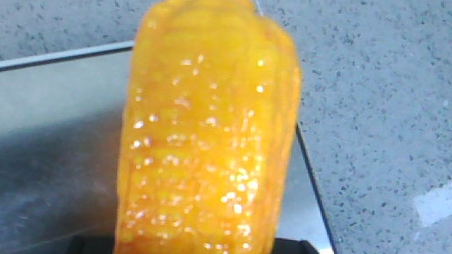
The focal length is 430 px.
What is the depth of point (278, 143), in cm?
9.3
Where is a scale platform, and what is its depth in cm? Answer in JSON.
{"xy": [4, 183], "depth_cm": 13.2}
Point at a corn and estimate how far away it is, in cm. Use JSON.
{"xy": [202, 200], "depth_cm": 8.7}
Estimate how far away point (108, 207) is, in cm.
14.0
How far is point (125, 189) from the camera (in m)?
0.090
